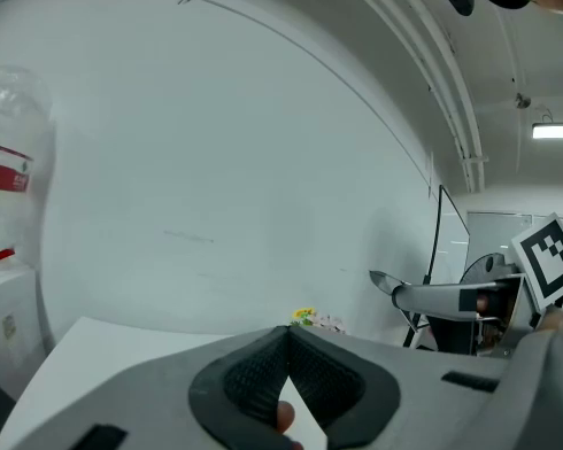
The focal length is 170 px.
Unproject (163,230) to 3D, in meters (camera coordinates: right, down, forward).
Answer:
(-0.367, 0.010, 0.484)

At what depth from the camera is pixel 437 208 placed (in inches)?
70.80

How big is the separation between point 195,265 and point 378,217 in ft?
3.462

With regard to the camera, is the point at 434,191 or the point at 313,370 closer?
the point at 313,370

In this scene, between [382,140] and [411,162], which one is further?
[411,162]

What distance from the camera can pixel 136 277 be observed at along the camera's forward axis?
1.421 ft

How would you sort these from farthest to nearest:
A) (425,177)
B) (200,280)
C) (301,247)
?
(425,177)
(301,247)
(200,280)

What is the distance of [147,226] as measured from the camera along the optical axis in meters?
0.460

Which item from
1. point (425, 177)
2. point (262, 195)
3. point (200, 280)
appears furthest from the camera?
point (425, 177)

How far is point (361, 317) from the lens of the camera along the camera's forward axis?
98.5 centimetres

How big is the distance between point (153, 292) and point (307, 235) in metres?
0.622

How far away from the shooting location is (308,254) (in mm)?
753

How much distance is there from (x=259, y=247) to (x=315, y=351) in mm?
579

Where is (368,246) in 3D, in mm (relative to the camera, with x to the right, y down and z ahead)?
(528, 123, 982)

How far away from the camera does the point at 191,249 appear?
52.5 centimetres

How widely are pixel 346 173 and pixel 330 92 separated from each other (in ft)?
1.569

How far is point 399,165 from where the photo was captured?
1.205m

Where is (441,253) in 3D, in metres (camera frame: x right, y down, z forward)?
(2.360, 0.362, 1.983)

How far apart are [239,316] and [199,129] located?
27.23 inches

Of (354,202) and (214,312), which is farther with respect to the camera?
(354,202)

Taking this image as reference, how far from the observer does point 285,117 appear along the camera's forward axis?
698 millimetres

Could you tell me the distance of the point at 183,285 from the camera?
505 millimetres

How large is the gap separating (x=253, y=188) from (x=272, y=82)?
50.9cm
